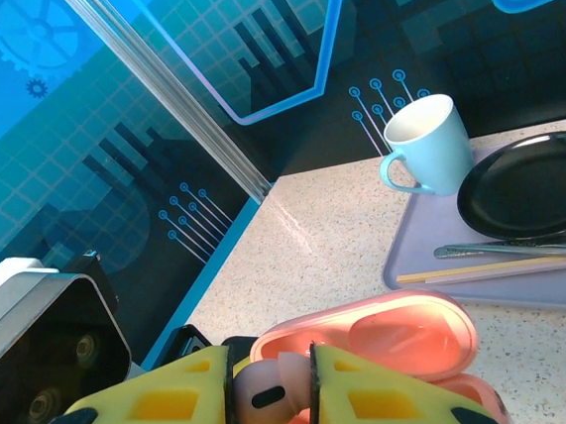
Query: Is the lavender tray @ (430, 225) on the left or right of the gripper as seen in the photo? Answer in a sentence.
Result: To bring the tool in line with the lavender tray @ (430, 225), nudge it right.
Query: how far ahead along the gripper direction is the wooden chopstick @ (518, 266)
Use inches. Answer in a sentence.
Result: Along the gripper's pointing direction, the wooden chopstick @ (518, 266) lies ahead of the fingertips by 9.2in.
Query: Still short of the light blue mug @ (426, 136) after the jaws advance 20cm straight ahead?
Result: Yes
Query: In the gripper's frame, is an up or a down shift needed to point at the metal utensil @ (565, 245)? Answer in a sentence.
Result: To aim directly at the metal utensil @ (565, 245), the end effector must shift, in its own frame, down.
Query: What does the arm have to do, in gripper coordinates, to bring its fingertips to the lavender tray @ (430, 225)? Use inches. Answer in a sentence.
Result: In the end effector's frame, the offset from the fingertips to the lavender tray @ (430, 225) is 7.7in to the right, 5.4in down and 13.9in forward.
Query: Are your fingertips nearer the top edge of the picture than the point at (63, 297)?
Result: No.
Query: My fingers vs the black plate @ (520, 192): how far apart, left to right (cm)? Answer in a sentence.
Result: The TCP must translate sideways to align with the black plate @ (520, 192), by 26.7cm to the right.
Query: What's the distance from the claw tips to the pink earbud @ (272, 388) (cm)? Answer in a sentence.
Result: Measured from the fingertips, the pink earbud @ (272, 388) is 0.9cm away.
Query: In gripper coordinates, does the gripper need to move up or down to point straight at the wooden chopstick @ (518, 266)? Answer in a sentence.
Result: In the gripper's frame, the vertical direction toward the wooden chopstick @ (518, 266) is down.
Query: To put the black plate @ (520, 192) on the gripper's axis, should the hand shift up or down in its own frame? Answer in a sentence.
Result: To aim directly at the black plate @ (520, 192), the end effector must shift, in its own frame, down.
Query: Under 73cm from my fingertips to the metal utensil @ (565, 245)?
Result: Yes
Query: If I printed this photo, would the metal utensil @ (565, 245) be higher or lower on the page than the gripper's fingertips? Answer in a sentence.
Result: The metal utensil @ (565, 245) is higher in the photo.
